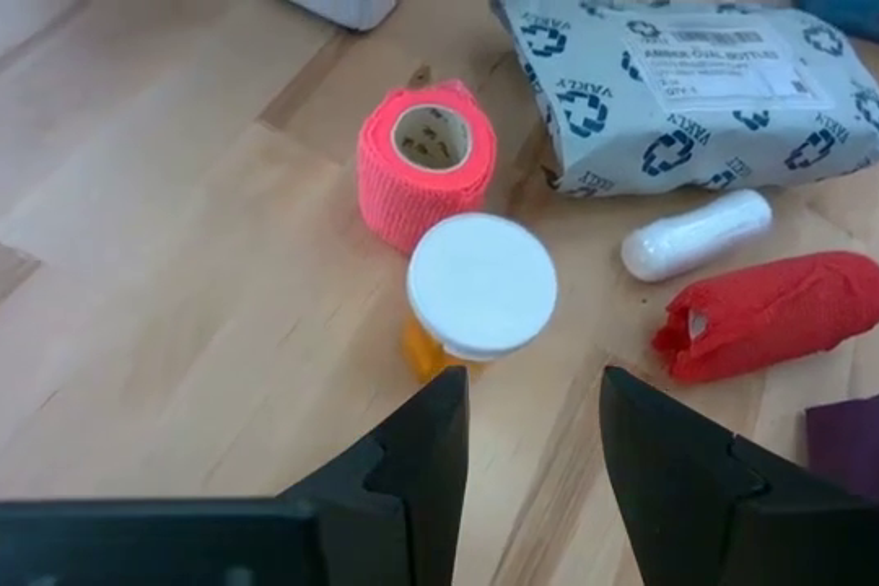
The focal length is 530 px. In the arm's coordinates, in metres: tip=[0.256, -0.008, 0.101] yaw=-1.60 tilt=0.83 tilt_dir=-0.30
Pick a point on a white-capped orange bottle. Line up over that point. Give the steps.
White-capped orange bottle: pixel (481, 284)
Going straight down, the gripper lands at: (433, 464)
Offset right in the image ≈ -0.003 m
Offset up in the image ≈ 0.041 m
Image right, in the arm's axes = (cos(yaw), sin(yaw)) = (cos(-1.60), sin(-1.60)) = (-0.029, -1.000)
Image up, in the arm's axes = (-sin(yaw), cos(yaw)) = (1.000, -0.029)
Move = offset right × image right + offset up × image up = -0.003 × (-0.029, -1.000) + 0.041 × (1.000, -0.029) = (0.041, 0.002) m
New position = tip + move = (0.256, -0.008) + (0.041, 0.002) = (0.297, -0.006) m
Length of the move = √(0.041² + 0.002²) = 0.041 m
Lined up already (within 0.02 m)? 0.041 ≥ 0.02, so no
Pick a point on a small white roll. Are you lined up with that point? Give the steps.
Small white roll: pixel (695, 236)
Going straight down, the gripper lands at: (433, 464)
Offset right in the image ≈ 0.113 m
Offset up in the image ≈ 0.103 m
Image right, in the arm's axes = (cos(yaw), sin(yaw)) = (cos(-1.60), sin(-1.60)) = (-0.029, -1.000)
Image up, in the arm's axes = (-sin(yaw), cos(yaw)) = (1.000, -0.029)
Move = offset right × image right + offset up × image up = 0.113 × (-0.029, -1.000) + 0.103 × (1.000, -0.029) = (0.100, -0.116) m
New position = tip + move = (0.256, -0.008) + (0.100, -0.116) = (0.356, -0.124) m
Length of the move = √(0.100² + (-0.116)²) = 0.153 m
Lined up (within 0.02 m)? 0.153 ≥ 0.02, so no
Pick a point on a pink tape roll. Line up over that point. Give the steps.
Pink tape roll: pixel (427, 163)
Going straight down, the gripper lands at: (433, 464)
Offset right in the image ≈ -0.017 m
Offset up in the image ≈ 0.105 m
Image right, in the arm's axes = (cos(yaw), sin(yaw)) = (cos(-1.60), sin(-1.60)) = (-0.029, -1.000)
Image up, in the arm's axes = (-sin(yaw), cos(yaw)) = (1.000, -0.029)
Move = offset right × image right + offset up × image up = -0.017 × (-0.029, -1.000) + 0.105 × (1.000, -0.029) = (0.105, 0.014) m
New position = tip + move = (0.256, -0.008) + (0.105, 0.014) = (0.361, 0.006) m
Length of the move = √(0.105² + 0.014²) = 0.106 m
Lined up already (within 0.02 m)? 0.106 ≥ 0.02, so no
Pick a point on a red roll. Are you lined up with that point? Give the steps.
Red roll: pixel (772, 314)
Going straight down, the gripper lands at: (433, 464)
Offset right in the image ≈ 0.136 m
Offset up in the image ≈ 0.061 m
Image right, in the arm's axes = (cos(yaw), sin(yaw)) = (cos(-1.60), sin(-1.60)) = (-0.029, -1.000)
Image up, in the arm's axes = (-sin(yaw), cos(yaw)) = (1.000, -0.029)
Move = offset right × image right + offset up × image up = 0.136 × (-0.029, -1.000) + 0.061 × (1.000, -0.029) = (0.057, -0.138) m
New position = tip + move = (0.256, -0.008) + (0.057, -0.138) = (0.313, -0.146) m
Length of the move = √(0.057² + (-0.138)²) = 0.149 m
Lined up (within 0.02 m)? 0.149 ≥ 0.02, so no
